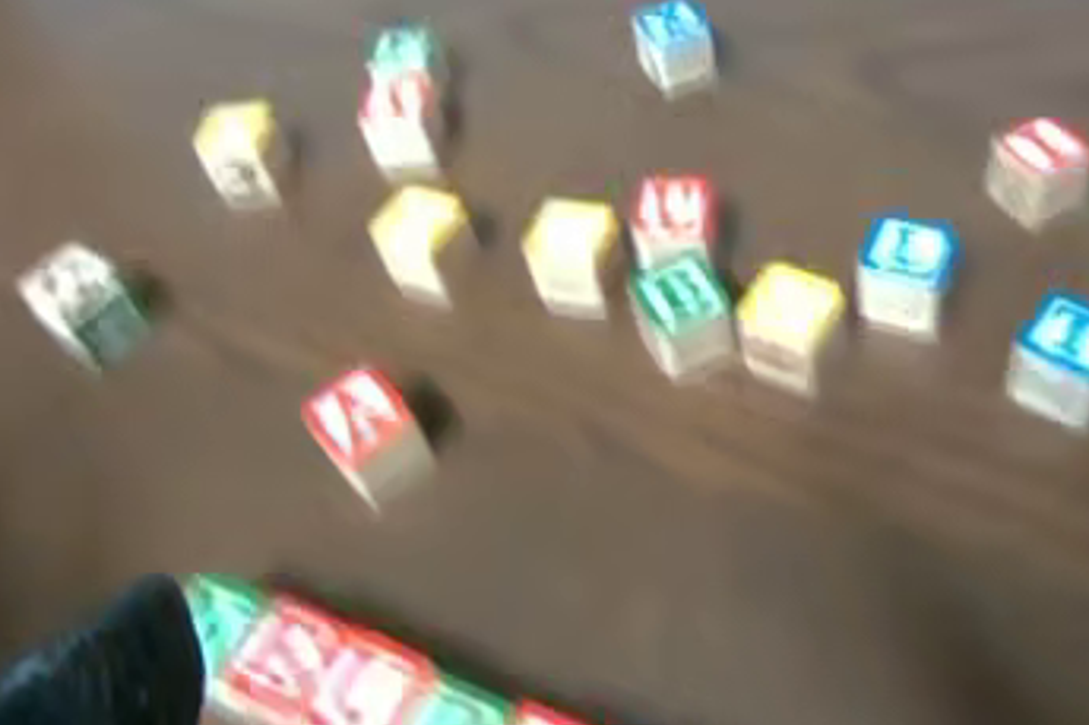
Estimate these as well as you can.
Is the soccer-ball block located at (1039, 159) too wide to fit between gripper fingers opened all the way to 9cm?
No.
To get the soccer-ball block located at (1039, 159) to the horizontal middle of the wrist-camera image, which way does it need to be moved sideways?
Left.
